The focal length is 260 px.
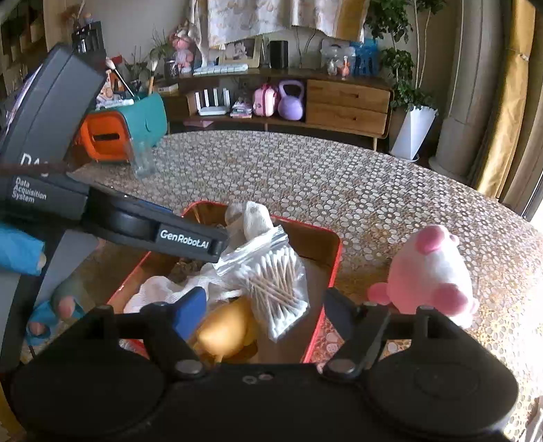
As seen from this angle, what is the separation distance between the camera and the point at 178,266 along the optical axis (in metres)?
0.285

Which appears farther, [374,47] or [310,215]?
[374,47]

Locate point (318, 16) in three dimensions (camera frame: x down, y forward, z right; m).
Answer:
(-1.230, 1.176, 0.286)

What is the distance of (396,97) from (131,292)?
1.554m

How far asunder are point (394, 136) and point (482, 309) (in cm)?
146.0

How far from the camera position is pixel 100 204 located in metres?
0.108

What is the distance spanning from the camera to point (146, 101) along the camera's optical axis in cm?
48.1

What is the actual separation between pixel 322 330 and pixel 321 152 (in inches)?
15.59

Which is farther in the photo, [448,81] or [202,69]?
[202,69]

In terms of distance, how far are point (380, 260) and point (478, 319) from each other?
0.530ft

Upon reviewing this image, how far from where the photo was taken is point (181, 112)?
1.704m

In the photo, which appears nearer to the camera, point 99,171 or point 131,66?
point 99,171

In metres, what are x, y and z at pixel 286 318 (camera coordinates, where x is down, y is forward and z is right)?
(0.077, 0.197, 0.012)

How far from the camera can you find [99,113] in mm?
440

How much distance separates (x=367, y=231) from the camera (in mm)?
354

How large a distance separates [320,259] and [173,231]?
0.194 metres

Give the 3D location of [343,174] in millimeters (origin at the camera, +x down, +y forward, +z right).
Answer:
(-89, 470, 136)

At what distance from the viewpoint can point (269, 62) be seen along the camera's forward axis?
5.130 ft

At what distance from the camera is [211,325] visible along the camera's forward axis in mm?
201

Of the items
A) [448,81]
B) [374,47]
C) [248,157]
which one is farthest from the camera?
[374,47]

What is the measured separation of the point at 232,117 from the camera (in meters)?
1.627

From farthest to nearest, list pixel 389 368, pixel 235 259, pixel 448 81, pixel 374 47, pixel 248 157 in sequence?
pixel 374 47 → pixel 448 81 → pixel 248 157 → pixel 235 259 → pixel 389 368

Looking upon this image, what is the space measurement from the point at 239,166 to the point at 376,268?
1.046 ft
